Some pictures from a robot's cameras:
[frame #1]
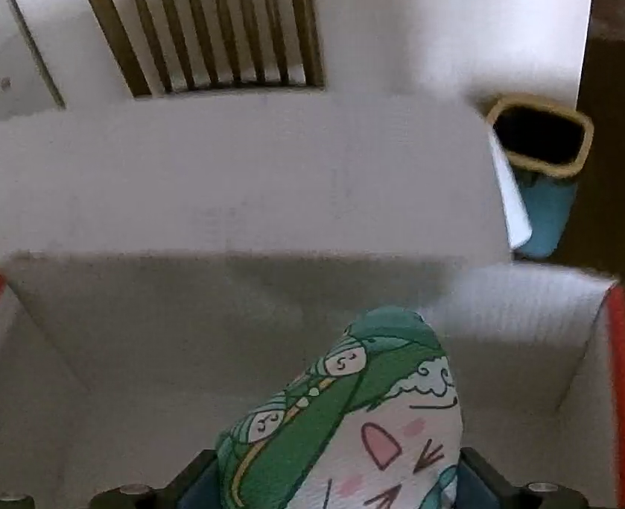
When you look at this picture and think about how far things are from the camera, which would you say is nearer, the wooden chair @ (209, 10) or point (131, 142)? Depth-wise, of the wooden chair @ (209, 10) and point (131, 142), the nearer is point (131, 142).
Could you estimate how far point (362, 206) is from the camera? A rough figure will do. From the look of it, point (362, 206) is 37cm from the camera.
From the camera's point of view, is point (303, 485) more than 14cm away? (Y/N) N
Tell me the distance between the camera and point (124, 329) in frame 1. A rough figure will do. The picture puts point (124, 329) in frame 1 at a depth of 26cm.
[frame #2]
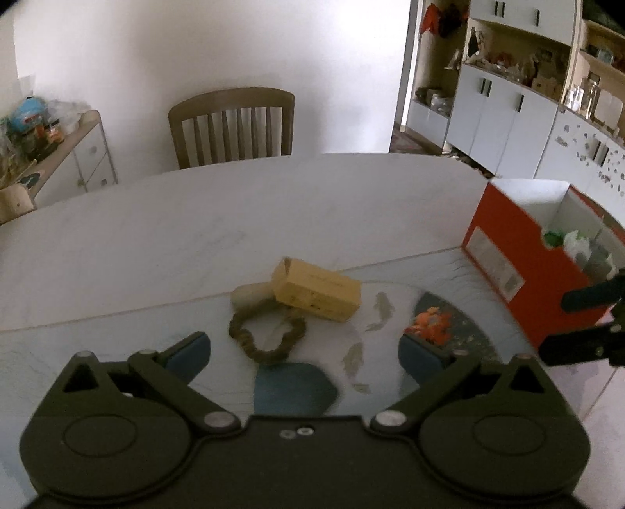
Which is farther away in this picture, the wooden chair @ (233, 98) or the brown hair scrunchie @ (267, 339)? Ranking the wooden chair @ (233, 98) and the brown hair scrunchie @ (267, 339) by depth, the farther comes out as the wooden chair.
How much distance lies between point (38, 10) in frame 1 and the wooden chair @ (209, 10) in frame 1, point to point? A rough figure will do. The segment joining point (38, 10) in frame 1 and the wooden chair @ (209, 10) in frame 1 has a length of 42cm.
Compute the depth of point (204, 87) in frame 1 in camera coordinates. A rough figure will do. The estimated depth of point (204, 87) in frame 1 from the camera is 110cm.
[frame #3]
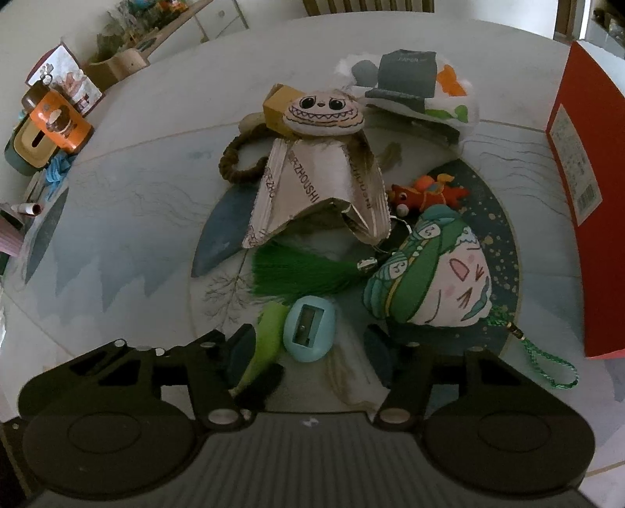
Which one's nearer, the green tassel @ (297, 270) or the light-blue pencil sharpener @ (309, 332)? Depth-wise, of the green tassel @ (297, 270) and the light-blue pencil sharpener @ (309, 332), the nearer is the light-blue pencil sharpener.
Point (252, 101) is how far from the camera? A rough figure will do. From the lens, point (252, 101) is about 30cm away.
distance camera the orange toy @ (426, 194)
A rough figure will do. Measured from the camera, the orange toy @ (426, 194) is 19cm away.
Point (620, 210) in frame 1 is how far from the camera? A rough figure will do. The camera is separated from point (620, 210) in frame 1 by 127cm.
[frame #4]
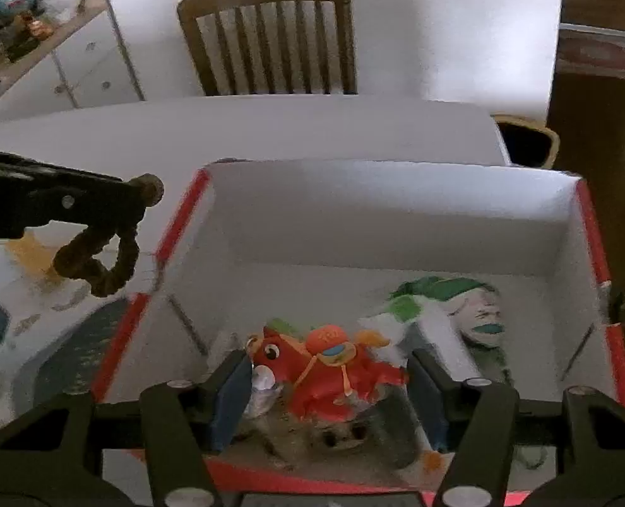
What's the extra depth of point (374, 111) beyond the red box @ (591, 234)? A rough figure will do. The depth gap between the red box @ (591, 234) and the farther point (374, 111) is 31cm.
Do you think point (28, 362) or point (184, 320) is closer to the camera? Of the two, point (28, 362) and point (184, 320), the one nearest the camera is point (184, 320).
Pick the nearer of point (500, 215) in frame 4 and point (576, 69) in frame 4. Looking at point (500, 215) in frame 4 and point (576, 69) in frame 4, what sits nearer the lens is point (500, 215) in frame 4.
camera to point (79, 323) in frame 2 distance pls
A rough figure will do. From the look of it, point (79, 323) in frame 2 is 25cm from the camera.
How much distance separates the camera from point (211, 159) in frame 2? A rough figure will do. The depth of point (211, 159) in frame 2 is 97cm.
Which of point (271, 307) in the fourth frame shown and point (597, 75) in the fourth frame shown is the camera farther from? Of point (271, 307) in the fourth frame shown and point (597, 75) in the fourth frame shown, the camera is farther from point (597, 75) in the fourth frame shown.
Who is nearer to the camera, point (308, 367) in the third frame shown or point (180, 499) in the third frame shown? The nearer to the camera, of point (308, 367) in the third frame shown and point (180, 499) in the third frame shown, is point (180, 499) in the third frame shown.
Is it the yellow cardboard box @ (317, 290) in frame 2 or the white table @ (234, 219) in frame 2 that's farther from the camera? Measured from the camera, the farther of the yellow cardboard box @ (317, 290) in frame 2 and the white table @ (234, 219) in frame 2 is the white table.
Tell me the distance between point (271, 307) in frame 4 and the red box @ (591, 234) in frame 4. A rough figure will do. As the crow flies, point (271, 307) in frame 4 to the red box @ (591, 234) in frame 4 is 23cm.
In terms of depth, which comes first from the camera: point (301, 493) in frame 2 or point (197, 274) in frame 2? Between point (301, 493) in frame 2 and point (197, 274) in frame 2, the one more in the foreground is point (301, 493) in frame 2.
